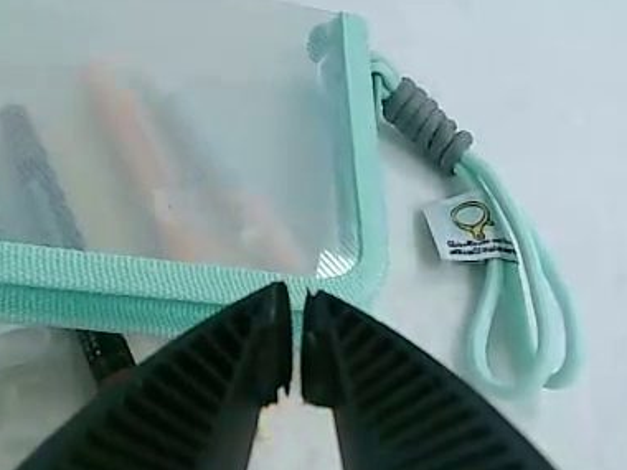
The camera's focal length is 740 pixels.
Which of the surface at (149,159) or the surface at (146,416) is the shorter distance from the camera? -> It's the surface at (146,416).
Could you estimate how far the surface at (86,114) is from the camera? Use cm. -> 26.3 cm from the camera.
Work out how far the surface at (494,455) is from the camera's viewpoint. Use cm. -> I'd say 9.4 cm.
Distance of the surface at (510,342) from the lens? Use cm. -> Roughly 23.5 cm.
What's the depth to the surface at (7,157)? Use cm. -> Roughly 24.5 cm from the viewpoint.
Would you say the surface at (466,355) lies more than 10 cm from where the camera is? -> Yes.
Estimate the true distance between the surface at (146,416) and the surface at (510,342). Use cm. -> That's roughly 15.7 cm.
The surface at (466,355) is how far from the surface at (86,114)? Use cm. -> About 15.3 cm.
